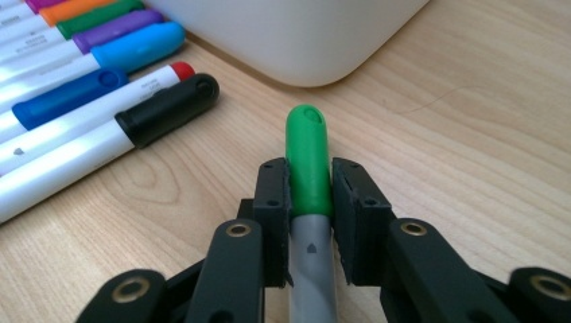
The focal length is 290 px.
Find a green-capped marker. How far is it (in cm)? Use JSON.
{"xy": [307, 158], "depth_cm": 9.8}
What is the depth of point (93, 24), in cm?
16.1
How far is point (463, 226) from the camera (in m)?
0.115
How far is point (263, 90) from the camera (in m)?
0.152
